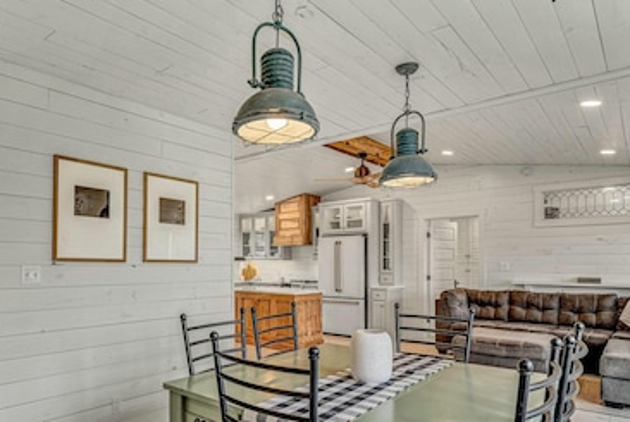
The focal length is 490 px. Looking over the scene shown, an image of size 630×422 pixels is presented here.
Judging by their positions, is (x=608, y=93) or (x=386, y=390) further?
(x=608, y=93)

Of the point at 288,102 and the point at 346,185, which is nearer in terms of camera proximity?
the point at 288,102

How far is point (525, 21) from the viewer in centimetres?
244

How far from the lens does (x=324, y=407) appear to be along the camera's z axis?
1812 mm

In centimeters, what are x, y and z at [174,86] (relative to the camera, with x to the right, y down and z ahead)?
(-86, -74, 302)

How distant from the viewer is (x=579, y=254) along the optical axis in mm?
6512

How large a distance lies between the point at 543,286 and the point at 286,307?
3.35 meters

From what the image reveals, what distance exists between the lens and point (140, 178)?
3.21 meters

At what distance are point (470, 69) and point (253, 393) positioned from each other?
212 cm

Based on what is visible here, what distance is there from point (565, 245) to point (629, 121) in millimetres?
2638

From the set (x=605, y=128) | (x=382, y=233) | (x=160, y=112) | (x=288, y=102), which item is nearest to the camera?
(x=288, y=102)

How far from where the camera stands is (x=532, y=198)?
22.5 feet

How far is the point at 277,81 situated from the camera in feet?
6.22

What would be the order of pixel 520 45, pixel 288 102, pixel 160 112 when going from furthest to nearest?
pixel 160 112 > pixel 520 45 > pixel 288 102

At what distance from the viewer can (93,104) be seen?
298cm

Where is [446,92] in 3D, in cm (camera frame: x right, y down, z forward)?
(79, -72, 328)

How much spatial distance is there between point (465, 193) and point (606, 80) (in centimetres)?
437

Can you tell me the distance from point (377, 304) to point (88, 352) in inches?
215

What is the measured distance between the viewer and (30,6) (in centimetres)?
207

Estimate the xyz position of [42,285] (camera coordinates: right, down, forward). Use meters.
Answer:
(-1.54, 0.41, 2.60)

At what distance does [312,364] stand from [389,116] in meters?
2.58

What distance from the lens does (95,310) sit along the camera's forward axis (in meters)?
2.86

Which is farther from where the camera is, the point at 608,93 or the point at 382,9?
the point at 608,93
